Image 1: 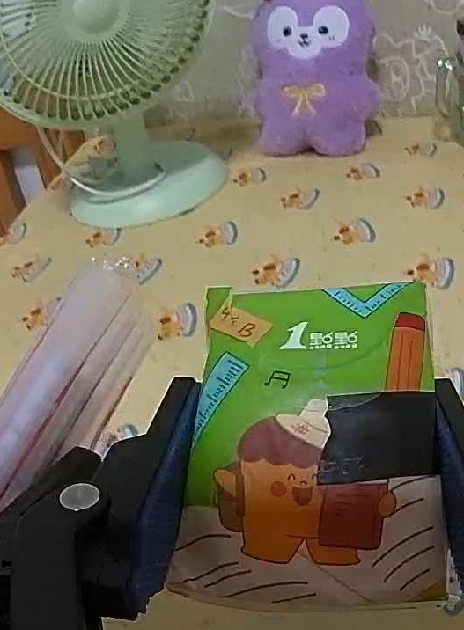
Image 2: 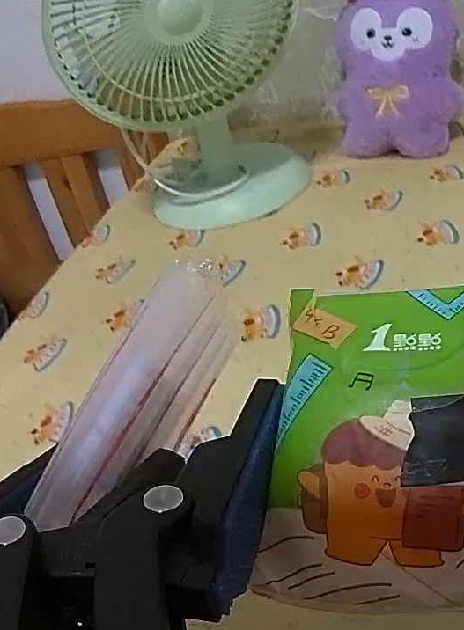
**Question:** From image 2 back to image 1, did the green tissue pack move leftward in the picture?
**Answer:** yes

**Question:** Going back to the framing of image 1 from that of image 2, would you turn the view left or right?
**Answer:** right

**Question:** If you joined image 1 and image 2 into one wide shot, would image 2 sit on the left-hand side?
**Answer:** yes

